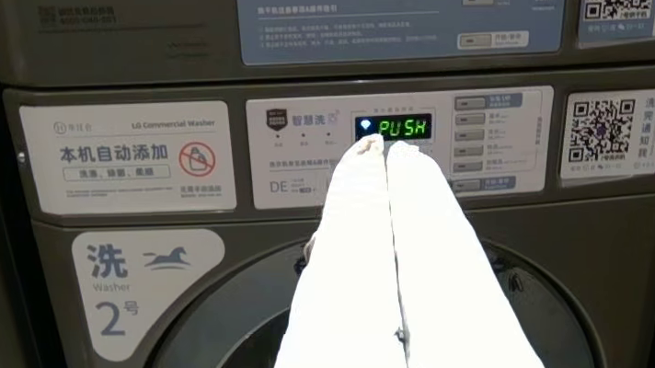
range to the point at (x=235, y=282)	23.9 in.
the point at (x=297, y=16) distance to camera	20.0 in.
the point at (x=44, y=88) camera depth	20.9 in.
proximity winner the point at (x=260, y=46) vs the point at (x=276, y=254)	The point at (x=260, y=46).
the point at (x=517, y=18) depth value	20.7 in.
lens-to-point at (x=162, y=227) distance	22.7 in.
